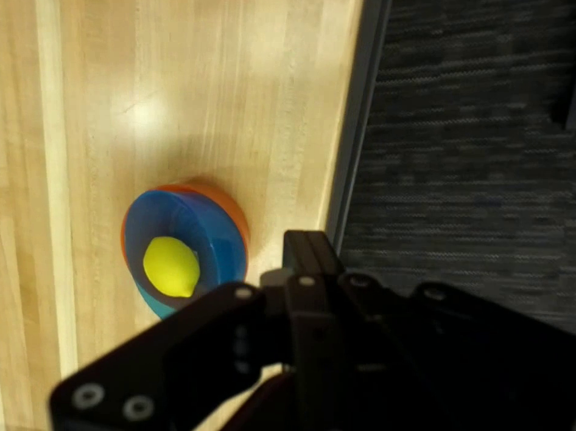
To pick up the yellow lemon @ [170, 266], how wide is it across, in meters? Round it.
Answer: roughly 0.05 m
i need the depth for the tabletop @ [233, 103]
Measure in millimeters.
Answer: roughly 375 mm
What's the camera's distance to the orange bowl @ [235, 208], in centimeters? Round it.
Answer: roughly 39 cm
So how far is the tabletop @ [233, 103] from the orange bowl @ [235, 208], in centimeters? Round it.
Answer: roughly 9 cm
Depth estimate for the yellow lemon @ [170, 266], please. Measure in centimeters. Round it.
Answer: roughly 38 cm
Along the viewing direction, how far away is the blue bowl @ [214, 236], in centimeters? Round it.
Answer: roughly 33 cm
